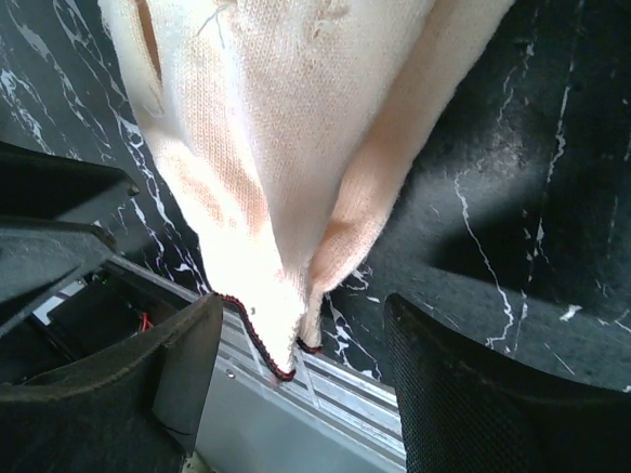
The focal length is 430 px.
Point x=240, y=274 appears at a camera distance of 0.184 m.
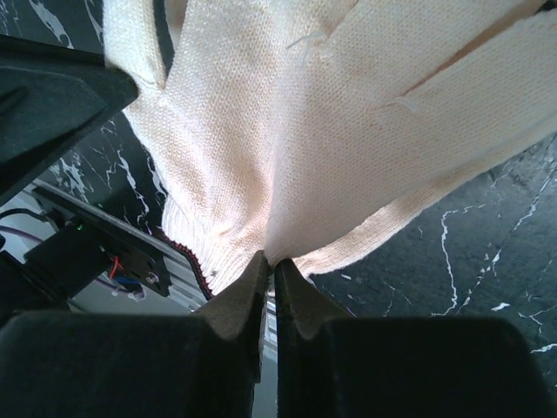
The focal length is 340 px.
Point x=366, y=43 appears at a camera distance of 0.088 m.
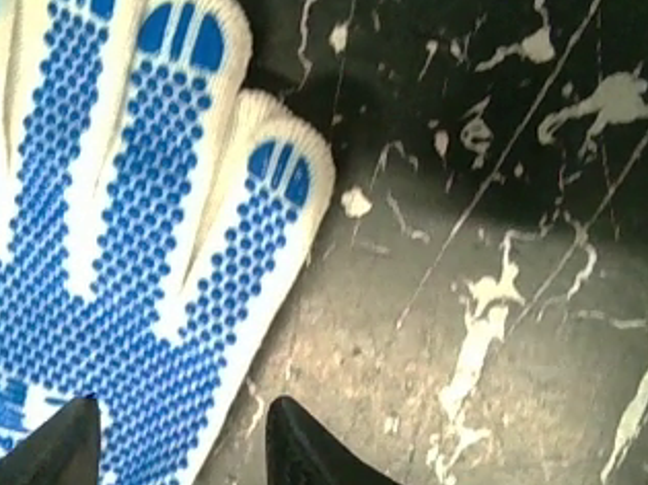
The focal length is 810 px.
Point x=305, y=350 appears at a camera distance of 0.203 m.
